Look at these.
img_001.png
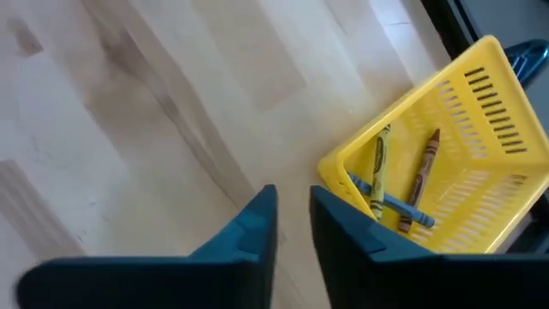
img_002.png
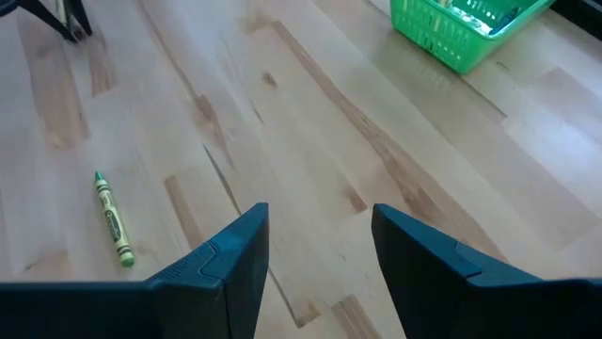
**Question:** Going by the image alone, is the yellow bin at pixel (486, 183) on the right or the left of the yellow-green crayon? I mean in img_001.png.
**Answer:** Right.

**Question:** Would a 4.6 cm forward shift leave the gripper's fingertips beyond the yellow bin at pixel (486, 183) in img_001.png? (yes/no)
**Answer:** No.

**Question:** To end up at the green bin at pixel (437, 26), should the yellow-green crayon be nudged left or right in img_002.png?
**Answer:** Right.

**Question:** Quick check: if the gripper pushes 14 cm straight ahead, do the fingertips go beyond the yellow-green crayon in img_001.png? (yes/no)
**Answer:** Yes.

